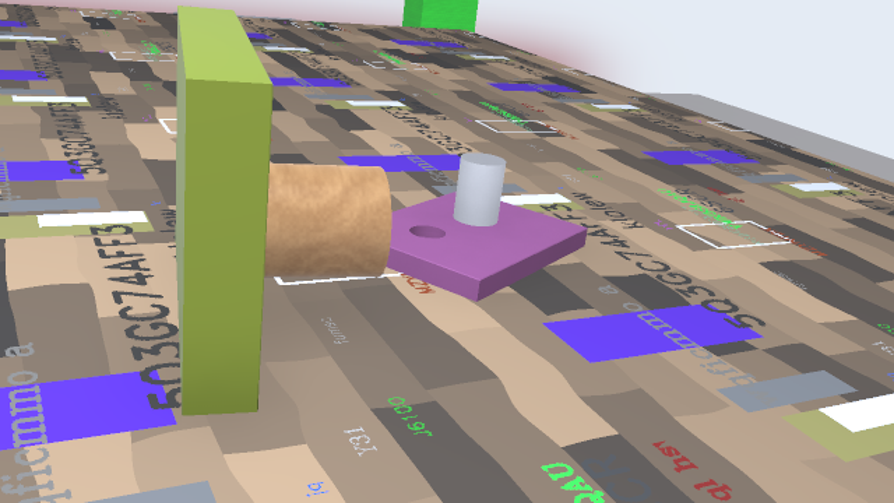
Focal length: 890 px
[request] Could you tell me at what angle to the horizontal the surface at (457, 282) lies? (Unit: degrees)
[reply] 90°.
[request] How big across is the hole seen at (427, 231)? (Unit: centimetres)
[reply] 2 cm.
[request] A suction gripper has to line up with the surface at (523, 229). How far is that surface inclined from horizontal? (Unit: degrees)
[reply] 0°.
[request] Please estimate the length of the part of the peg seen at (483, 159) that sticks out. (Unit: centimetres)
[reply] 4 cm.
